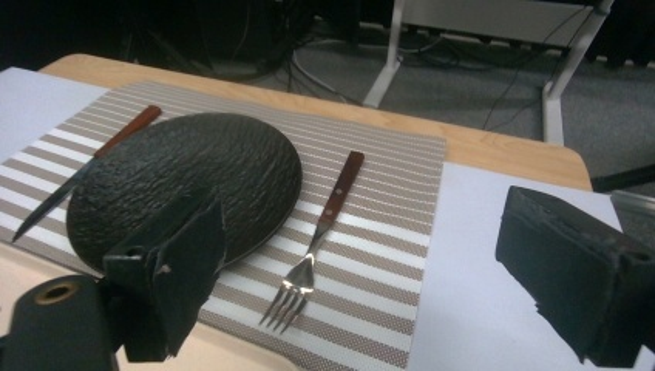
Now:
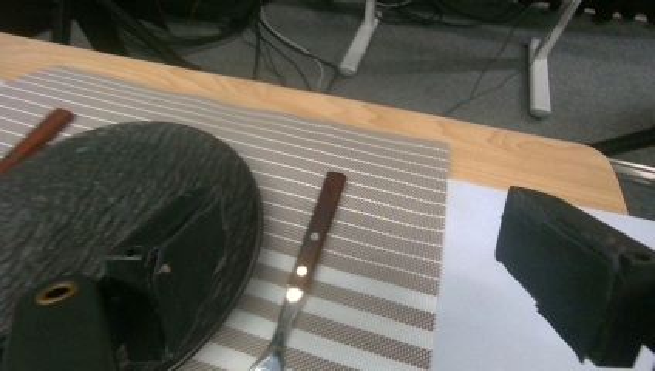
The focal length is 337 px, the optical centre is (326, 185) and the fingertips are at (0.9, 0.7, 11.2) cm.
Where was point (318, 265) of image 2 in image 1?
[340, 211]
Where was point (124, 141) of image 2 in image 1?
[201, 126]
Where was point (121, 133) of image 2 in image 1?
[199, 120]
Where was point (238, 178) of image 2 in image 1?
[284, 150]
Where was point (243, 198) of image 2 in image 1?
[287, 163]
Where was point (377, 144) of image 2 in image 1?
[389, 137]
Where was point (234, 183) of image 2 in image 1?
[280, 154]
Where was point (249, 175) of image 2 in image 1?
[292, 148]
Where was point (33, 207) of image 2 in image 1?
[128, 172]
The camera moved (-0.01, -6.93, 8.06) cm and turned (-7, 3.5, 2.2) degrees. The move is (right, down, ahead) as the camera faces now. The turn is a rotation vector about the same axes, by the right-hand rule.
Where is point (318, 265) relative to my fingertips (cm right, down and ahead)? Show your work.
In image 1: (340, 211)
Lens distortion: small
With the camera's turn undone = (340, 211) rotated by (7, -3.5, -2.2) degrees = (320, 170)
Disparity in y = 170 - 265 = -95 px
Pixels from centre = 170 - 185 = -15 px
Depth = (focal length · move down - pixels from centre · move ahead) / disparity = (337 · (-6.93) - (-15) · 8.06) / (-95) = (-2335.41 - (-120.9)) / (-95) = -2214.51 / (-95) = 23.3 cm
Right of the camera = (x - centre x) · depth / focal length = (318 - 326) · 23.3 / 337 = -0.6 cm
Down from the camera = (y - centre y) · depth / focal length = (265 - 185) · 23.3 / 337 = 5.5 cm
Offset = (right, down, depth) - fingertips = (-0.6, 5.5, 23.3) - (0.9, 0.7, 11.2) = (-1.5, 4.8, 12.1) cm
Would closing now pinch that exact spot? no
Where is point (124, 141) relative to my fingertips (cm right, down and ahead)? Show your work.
In image 1: (201, 126)
Lens distortion: small
With the camera's turn undone = (201, 126) rotated by (7, -3.5, -2.2) degrees = (170, 86)
Disparity in y = 86 - 141 = -55 px
Pixels from centre = 86 - 185 = -99 px
Depth = (focal length · move down - pixels from centre · move ahead) / disparity = (337 · (-6.93) - (-99) · 8.06) / (-55) = (-2335.41 - (-797.94)) / (-55) = -1537.47 / (-55) = 28.0 cm
Right of the camera ≈ -17.0 cm
Down from the camera ≈ -3.7 cm
Offset = (right, down, depth) - fingertips = (-17.0, -3.7, 28.0) - (0.9, 0.7, 11.2) = (-17.9, -4.4, 16.8) cm
Would closing now pinch that exact spot? no
